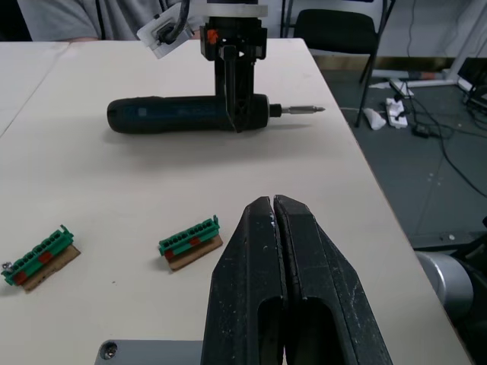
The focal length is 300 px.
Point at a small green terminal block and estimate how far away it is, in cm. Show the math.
Pixel: (24, 268)
Endpoints: (32, 248), (44, 264)
Apparent size = √((44 - 32)² + (264 - 248)²) = 20 px
Actual size ≈ 1.4 cm
Distance from the camera = focal length · actual size / apparent size = 300 · 1.4 / 20 = 21.0 cm
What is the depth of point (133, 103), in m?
0.330
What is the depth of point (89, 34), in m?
0.699
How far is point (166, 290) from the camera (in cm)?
21.5
